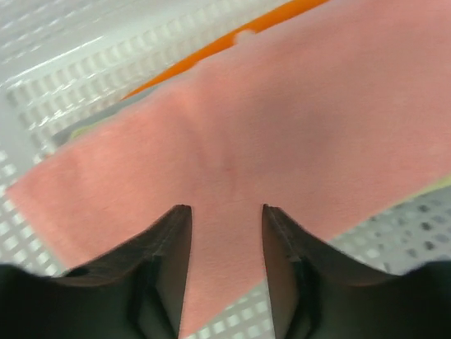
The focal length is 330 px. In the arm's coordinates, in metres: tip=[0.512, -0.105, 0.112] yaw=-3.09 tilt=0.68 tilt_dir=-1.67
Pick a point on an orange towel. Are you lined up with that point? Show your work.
Orange towel: at (339, 110)
Where the gripper would land, going straight down: (215, 189)
Offset right in the image ≈ 0.070 m
Offset up in the image ≈ 0.043 m
Image right, in the arm's axes = (cos(yaw), sin(yaw)) = (cos(-3.09), sin(-3.09)) = (-0.999, -0.052)
Image up, in the arm's axes = (-sin(yaw), cos(yaw)) = (0.052, -0.999)
Move = offset right × image right + offset up × image up = 0.070 × (-0.999, -0.052) + 0.043 × (0.052, -0.999) = (-0.068, -0.047) m
Target = tip + move = (0.512, -0.105) + (-0.068, -0.047) = (0.444, -0.152) m
Length of the move = √((-0.068)² + (-0.047)²) = 0.083 m
Lined up (within 0.02 m)? 0.083 ≥ 0.02, so no
